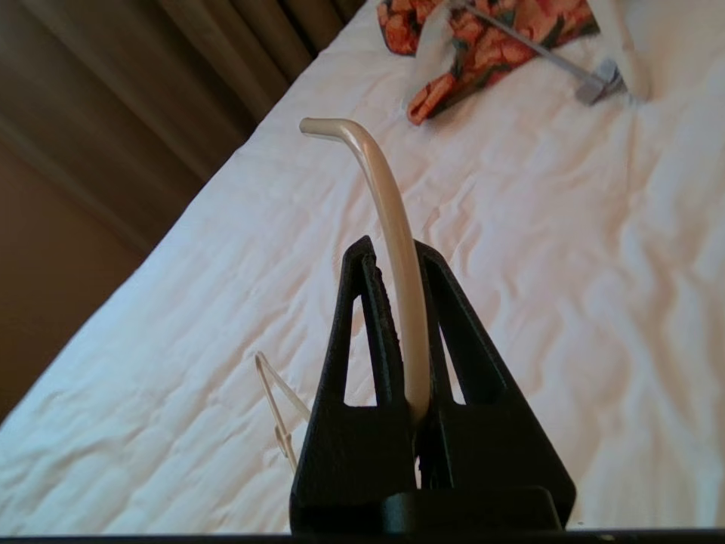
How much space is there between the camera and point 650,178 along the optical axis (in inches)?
17.79

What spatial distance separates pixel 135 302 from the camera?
0.783 metres

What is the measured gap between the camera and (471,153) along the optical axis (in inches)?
23.58

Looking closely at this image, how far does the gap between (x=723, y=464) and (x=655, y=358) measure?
3.18 inches

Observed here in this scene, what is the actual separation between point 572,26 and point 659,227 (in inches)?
13.00

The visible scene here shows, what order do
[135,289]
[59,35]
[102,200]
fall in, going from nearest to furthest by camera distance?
[135,289], [59,35], [102,200]

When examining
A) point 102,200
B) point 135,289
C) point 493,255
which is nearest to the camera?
point 493,255

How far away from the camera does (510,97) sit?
619mm

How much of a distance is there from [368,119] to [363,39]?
263mm

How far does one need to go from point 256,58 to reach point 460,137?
1.095 m

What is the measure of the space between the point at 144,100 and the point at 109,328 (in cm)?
92.4

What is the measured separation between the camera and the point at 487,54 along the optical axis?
65.6 centimetres

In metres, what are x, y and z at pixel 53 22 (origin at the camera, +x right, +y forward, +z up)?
(-0.800, 1.239, 0.646)

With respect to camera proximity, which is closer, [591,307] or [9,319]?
[591,307]

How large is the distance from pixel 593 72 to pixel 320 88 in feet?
1.632

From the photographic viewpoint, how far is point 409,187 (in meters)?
0.623

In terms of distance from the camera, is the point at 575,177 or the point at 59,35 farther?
the point at 59,35

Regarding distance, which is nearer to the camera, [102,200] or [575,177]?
[575,177]

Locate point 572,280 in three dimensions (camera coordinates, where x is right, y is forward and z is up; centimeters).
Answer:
(18.7, 43.3, -0.8)

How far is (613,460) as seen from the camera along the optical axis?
33.5 cm

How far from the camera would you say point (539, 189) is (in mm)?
513

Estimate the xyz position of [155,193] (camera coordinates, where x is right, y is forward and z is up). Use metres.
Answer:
(-0.658, 1.535, 0.248)

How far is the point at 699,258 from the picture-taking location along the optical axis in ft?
1.269
